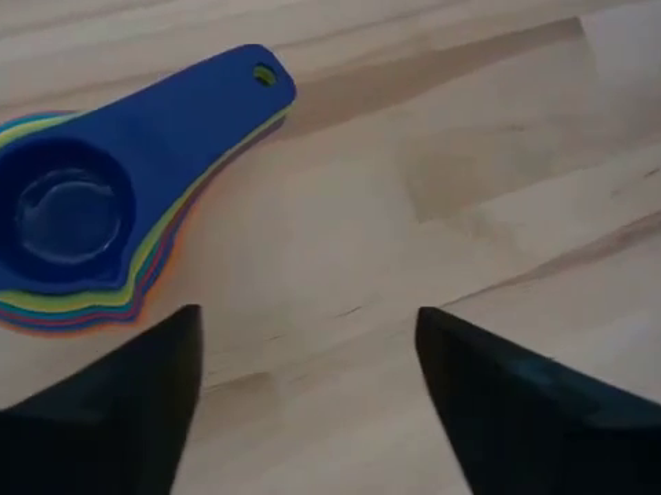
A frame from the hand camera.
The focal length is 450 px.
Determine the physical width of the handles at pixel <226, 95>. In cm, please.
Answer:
4 cm.
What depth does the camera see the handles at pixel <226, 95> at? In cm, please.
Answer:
17 cm.
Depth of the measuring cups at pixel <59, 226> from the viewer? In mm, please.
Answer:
158 mm.
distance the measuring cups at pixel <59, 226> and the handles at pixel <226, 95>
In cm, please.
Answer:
8 cm.
